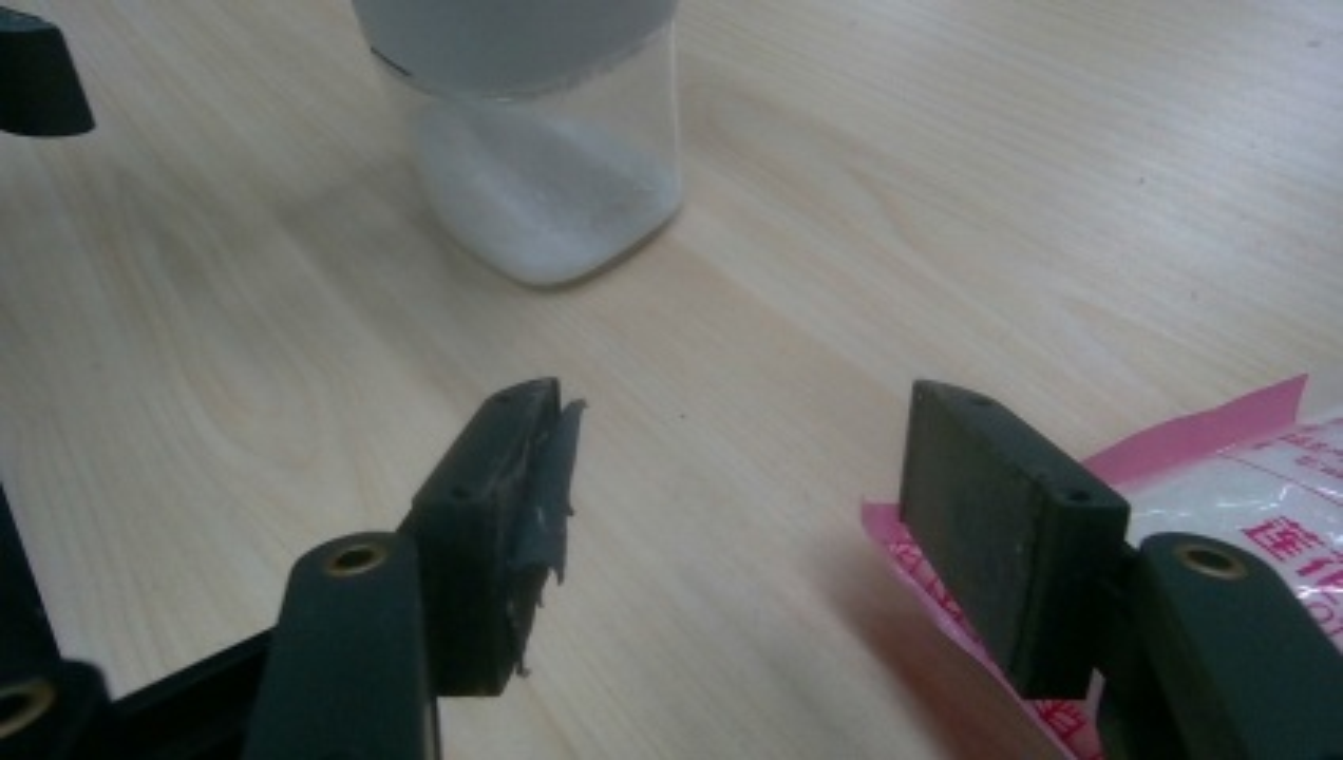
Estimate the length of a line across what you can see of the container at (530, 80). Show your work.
Actual size ≈ 7.5 cm
Edge pixels: (413, 142), (676, 142)
Size in the image = 676 − 413 = 263 px
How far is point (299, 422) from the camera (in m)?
0.189
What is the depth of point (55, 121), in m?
0.138
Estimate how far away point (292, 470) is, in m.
0.180
